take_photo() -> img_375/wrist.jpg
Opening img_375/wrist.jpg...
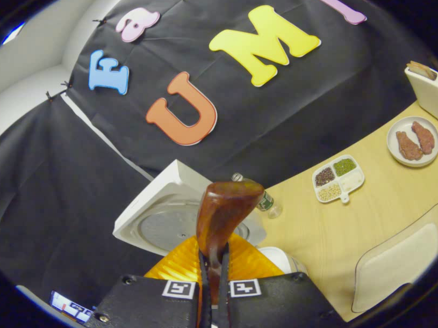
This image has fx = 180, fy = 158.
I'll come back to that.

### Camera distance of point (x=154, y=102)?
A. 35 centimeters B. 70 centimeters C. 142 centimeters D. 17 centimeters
B

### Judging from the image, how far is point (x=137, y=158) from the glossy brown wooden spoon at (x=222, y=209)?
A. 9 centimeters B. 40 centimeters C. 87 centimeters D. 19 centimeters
C

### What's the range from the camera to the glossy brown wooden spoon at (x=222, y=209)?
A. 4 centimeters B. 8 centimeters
B

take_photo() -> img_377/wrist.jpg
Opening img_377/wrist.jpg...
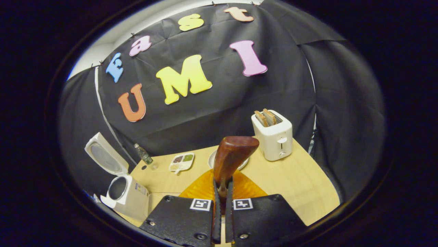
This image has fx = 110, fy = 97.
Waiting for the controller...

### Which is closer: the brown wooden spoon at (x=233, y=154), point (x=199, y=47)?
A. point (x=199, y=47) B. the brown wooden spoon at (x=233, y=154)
B

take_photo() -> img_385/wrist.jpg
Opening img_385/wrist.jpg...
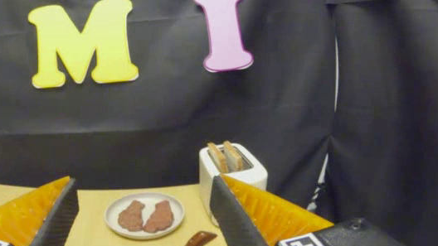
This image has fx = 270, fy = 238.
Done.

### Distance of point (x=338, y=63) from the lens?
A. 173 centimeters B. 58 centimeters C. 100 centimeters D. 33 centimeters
C

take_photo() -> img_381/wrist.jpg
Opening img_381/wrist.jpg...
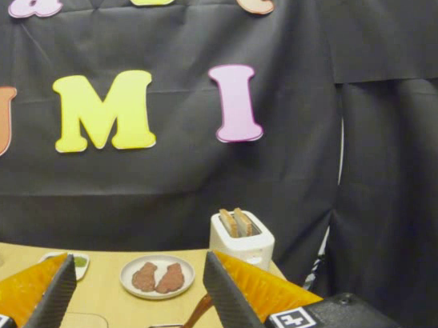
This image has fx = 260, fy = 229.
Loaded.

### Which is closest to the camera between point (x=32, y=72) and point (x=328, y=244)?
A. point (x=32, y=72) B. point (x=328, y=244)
A

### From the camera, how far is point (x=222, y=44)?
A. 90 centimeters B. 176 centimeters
A

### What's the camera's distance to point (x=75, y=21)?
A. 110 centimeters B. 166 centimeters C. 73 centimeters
C

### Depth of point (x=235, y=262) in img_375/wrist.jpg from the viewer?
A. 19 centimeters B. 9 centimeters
B

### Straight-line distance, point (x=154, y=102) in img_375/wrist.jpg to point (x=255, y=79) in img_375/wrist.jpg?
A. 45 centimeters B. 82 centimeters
A

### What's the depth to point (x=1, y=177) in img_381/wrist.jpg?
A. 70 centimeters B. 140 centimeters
A

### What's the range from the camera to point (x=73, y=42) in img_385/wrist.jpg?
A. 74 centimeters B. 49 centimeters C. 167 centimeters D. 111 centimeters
A

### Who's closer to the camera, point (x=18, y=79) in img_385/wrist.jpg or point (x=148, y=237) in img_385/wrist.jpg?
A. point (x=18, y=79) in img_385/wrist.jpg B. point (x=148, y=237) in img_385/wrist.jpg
B

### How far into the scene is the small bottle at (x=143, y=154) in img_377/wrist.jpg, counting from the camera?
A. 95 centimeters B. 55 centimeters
B

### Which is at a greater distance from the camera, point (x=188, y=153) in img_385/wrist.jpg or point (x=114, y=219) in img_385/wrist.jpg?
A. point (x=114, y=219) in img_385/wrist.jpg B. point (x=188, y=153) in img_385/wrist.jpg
B

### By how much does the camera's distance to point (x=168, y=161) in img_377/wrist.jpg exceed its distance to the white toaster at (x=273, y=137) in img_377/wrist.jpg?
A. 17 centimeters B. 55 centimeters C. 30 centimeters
C

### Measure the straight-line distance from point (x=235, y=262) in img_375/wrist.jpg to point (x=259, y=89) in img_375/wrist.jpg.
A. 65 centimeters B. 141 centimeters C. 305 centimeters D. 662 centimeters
A

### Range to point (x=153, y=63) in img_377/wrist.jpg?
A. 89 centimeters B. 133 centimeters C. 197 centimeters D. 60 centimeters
D

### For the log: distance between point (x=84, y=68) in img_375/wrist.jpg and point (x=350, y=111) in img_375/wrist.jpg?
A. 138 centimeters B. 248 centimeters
A

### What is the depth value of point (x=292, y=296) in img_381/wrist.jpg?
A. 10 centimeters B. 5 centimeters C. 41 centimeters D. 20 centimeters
A

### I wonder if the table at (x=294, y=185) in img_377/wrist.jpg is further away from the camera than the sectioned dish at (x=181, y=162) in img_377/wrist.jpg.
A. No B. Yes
A

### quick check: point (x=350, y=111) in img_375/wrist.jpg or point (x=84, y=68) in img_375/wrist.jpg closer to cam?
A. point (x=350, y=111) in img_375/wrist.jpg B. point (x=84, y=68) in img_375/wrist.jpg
A

